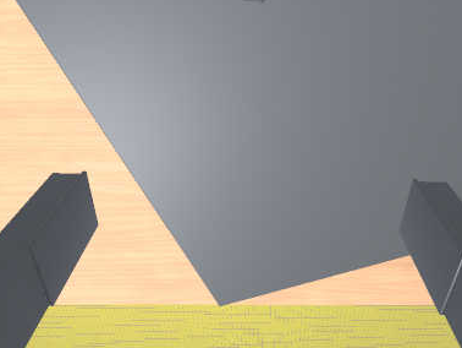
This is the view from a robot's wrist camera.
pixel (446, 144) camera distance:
0.19 meters
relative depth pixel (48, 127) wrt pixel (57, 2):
0.11 meters
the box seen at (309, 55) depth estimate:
0.17 meters
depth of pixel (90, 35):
0.17 meters
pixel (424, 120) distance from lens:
0.18 meters
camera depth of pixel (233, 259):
0.23 meters
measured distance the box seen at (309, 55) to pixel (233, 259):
0.13 meters
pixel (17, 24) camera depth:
0.24 meters
